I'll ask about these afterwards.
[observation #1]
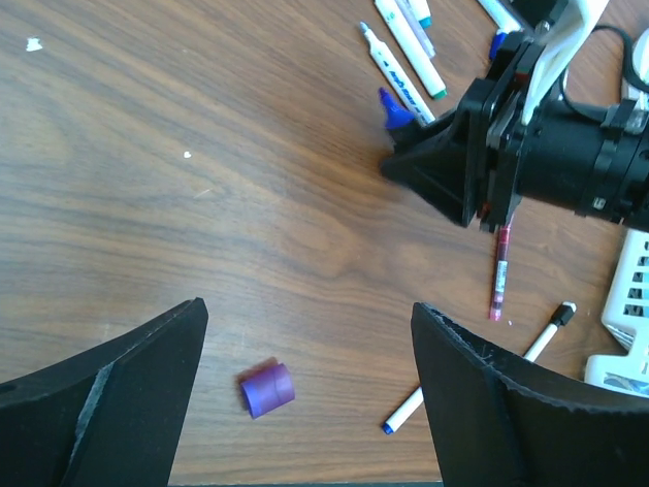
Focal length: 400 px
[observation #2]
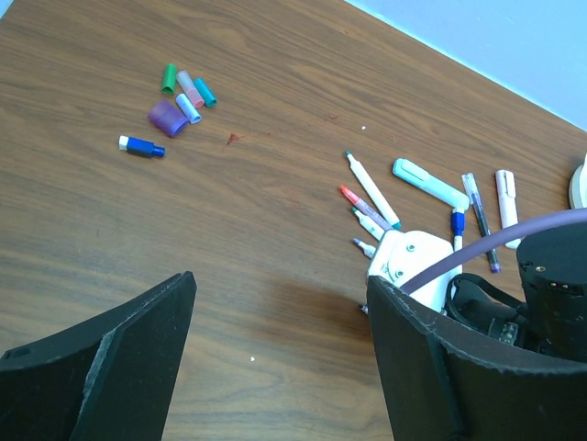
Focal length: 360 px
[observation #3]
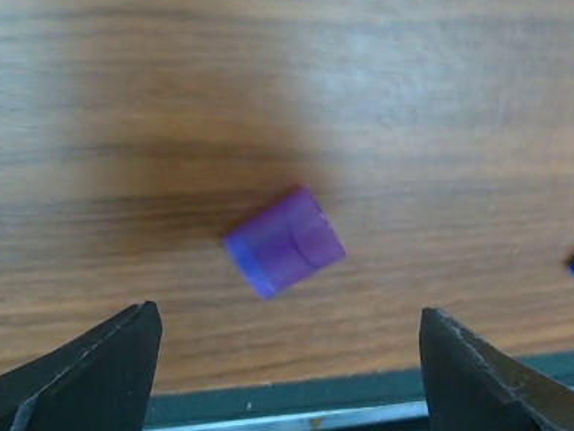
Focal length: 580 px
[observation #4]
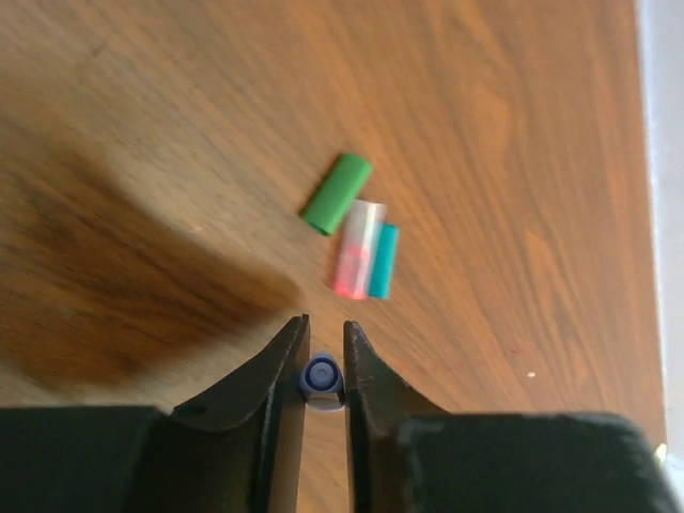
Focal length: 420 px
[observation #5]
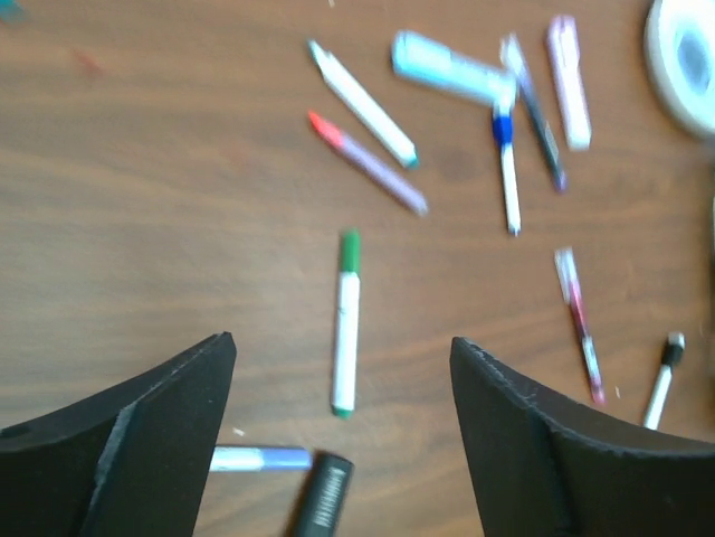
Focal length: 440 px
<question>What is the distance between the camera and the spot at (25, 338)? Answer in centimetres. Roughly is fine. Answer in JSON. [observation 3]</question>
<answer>{"estimate_cm": 19}</answer>
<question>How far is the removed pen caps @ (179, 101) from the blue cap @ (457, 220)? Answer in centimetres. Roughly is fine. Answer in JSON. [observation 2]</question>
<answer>{"estimate_cm": 36}</answer>
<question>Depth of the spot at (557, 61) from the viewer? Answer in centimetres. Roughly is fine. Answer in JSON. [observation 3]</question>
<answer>{"estimate_cm": 18}</answer>
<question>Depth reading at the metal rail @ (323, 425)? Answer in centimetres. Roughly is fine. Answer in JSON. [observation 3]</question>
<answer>{"estimate_cm": 24}</answer>
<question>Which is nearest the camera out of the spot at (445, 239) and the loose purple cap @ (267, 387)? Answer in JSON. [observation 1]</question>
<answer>{"estimate": "loose purple cap @ (267, 387)"}</answer>
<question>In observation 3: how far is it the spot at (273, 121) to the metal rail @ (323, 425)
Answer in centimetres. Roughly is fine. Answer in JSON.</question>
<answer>{"estimate_cm": 13}</answer>
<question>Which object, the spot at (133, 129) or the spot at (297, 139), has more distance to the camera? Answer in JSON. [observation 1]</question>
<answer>{"estimate": "spot at (297, 139)"}</answer>
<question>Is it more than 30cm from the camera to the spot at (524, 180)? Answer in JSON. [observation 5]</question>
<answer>{"estimate": true}</answer>
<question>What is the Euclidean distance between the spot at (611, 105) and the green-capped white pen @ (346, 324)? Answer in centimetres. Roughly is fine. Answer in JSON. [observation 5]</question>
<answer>{"estimate_cm": 38}</answer>
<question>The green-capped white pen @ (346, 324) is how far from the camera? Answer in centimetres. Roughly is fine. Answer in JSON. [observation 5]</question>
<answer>{"estimate_cm": 29}</answer>
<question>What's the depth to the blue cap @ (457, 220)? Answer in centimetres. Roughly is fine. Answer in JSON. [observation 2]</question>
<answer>{"estimate_cm": 46}</answer>
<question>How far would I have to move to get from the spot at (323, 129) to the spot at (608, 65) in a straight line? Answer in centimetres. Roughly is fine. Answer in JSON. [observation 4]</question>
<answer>{"estimate_cm": 22}</answer>
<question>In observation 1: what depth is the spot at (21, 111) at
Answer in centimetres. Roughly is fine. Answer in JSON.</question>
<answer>{"estimate_cm": 20}</answer>
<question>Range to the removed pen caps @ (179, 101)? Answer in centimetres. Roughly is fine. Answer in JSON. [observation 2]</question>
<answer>{"estimate_cm": 37}</answer>
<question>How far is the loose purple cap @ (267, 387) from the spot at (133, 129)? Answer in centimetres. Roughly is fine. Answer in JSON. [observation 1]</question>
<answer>{"estimate_cm": 18}</answer>
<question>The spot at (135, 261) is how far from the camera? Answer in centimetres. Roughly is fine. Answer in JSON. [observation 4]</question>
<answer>{"estimate_cm": 12}</answer>
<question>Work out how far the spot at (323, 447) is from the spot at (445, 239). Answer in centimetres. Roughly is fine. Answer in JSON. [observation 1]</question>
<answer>{"estimate_cm": 20}</answer>
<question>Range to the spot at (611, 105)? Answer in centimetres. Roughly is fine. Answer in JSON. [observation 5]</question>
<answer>{"estimate_cm": 45}</answer>
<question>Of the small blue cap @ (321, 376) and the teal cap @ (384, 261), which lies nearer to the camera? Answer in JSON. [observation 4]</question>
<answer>{"estimate": "small blue cap"}</answer>
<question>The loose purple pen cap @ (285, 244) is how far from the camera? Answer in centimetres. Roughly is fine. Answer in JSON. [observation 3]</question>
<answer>{"estimate_cm": 17}</answer>
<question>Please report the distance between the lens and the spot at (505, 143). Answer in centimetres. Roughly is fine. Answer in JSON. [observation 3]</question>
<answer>{"estimate_cm": 19}</answer>
